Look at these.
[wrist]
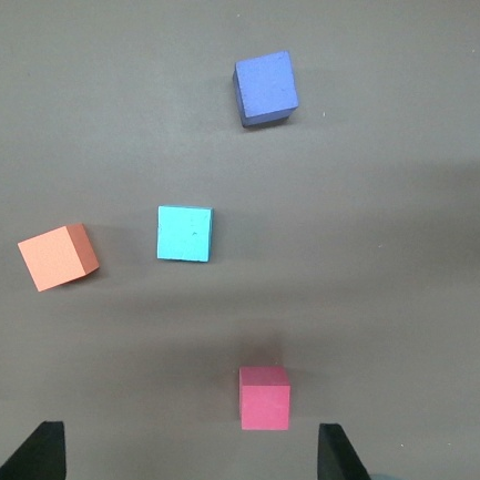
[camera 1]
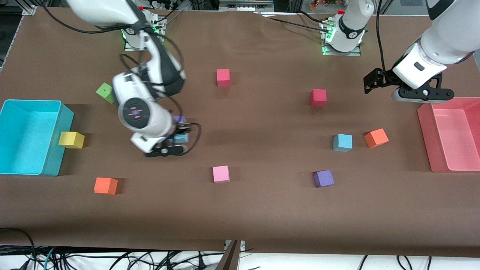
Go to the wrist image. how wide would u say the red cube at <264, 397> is The real-world width of the red cube at <264, 397> is close to 60mm.
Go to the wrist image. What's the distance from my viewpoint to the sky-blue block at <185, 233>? The z-distance from the camera to the sky-blue block at <185, 233> is 482mm.
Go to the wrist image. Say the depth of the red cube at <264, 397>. The distance from the camera to the red cube at <264, 397> comes out to 519mm.
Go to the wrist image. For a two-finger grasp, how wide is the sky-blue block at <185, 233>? The sky-blue block at <185, 233> is roughly 59mm across.
